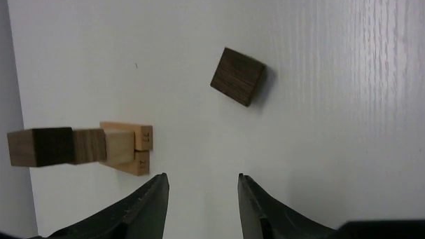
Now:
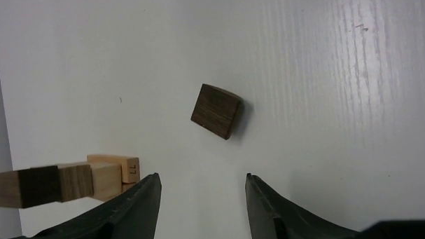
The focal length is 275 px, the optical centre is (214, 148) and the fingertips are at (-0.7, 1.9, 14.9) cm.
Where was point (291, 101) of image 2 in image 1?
[319, 68]
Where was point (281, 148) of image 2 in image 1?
[303, 120]
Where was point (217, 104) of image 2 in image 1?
[239, 69]
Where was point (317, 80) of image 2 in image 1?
[349, 46]
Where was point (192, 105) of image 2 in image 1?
[213, 70]
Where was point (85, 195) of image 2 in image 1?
[98, 160]
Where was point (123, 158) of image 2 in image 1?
[137, 126]
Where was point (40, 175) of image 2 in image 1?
[54, 136]
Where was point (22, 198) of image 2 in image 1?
[36, 157]
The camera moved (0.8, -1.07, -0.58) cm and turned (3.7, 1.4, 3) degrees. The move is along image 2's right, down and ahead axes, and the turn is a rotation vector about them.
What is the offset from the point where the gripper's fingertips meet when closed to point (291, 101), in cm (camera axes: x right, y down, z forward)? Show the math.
In image 1: (319, 68)
Lens distortion: small
Corrected for the turn = (319, 68) rotated by (-3.7, -1.4, -3) degrees = (306, 82)
Parallax in y = 82 - 101 = -19 px
Pixels from centre = 82 - 148 = -66 px
Depth = (focal length * move down - pixels from centre * move ahead) / parallax = (275 * (-1.07) - (-66) * (-0.58)) / (-19) = (-294.25 - 38.28) / (-19) = -332.53 / (-19) = 17.5 cm
Right of the camera = (x - centre x) * depth / focal length = (291 - 214) * 17.5 / 275 = 4.9 cm
Down from the camera = (y - centre y) * depth / focal length = (101 - 148) * 17.5 / 275 = -3.0 cm
Offset = (right, down, depth) - fingertips = (4.9, -3.0, 17.5) - (-0.7, 1.9, 14.9) = (5.6, -4.9, 2.6) cm
Between the fingers? no
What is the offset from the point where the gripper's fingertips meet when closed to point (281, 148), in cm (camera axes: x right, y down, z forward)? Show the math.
In image 1: (303, 120)
Lens distortion: small, but there's too little parallax to triangulate reliably
Estimated depth ~ 18.7 cm
Right of the camera = (x - centre x) * depth / focal length = (281 - 214) * 18.7 / 275 = 4.6 cm
Down from the camera = (y - centre y) * depth / focal length = (148 - 148) * 18.7 / 275 = 0.0 cm
Offset = (right, down, depth) - fingertips = (4.6, 0.0, 18.7) - (-0.7, 1.9, 14.9) = (5.3, -1.9, 3.8) cm
Between the fingers? no
